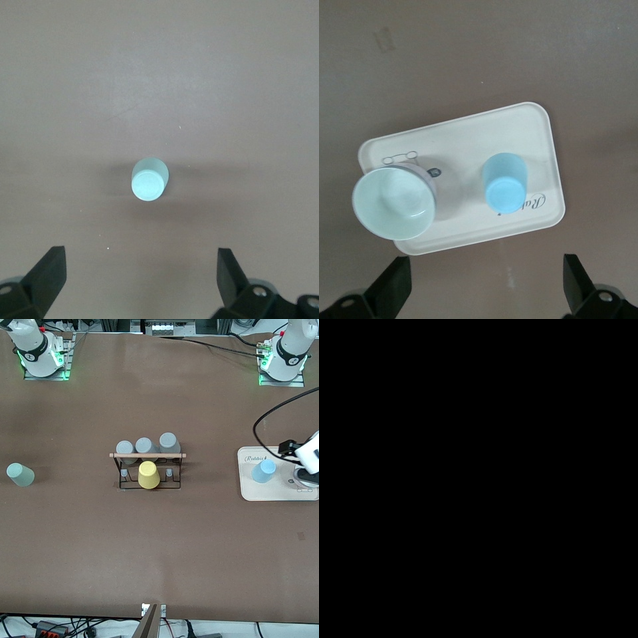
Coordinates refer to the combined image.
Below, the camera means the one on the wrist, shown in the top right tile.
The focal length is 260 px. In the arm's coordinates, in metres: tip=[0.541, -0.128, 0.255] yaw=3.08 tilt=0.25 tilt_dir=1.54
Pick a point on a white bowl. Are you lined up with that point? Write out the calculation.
White bowl: at (394, 202)
Going straight down, the gripper lands at: (496, 147)
Error right in the image: about -0.169 m
Error up in the image: about -0.086 m
Image right, in the arm's axes = (cos(yaw), sin(yaw)) = (cos(3.08), sin(3.08)) = (-0.998, 0.062)
Image up, in the arm's axes = (-sin(yaw), cos(yaw)) = (-0.062, -0.998)
Move = error right * image right + error up * image up = -0.169 * (-0.998, 0.062) + (-0.086) * (-0.062, -0.998) = (0.174, 0.075) m
Goal = tip + move = (0.541, -0.128) + (0.174, 0.075) = (0.715, -0.053) m
Distance to move = sqrt(0.174^2 + 0.075^2) = 0.189 m
Lined up (within 0.02 m)? 0.189 >= 0.02, so no
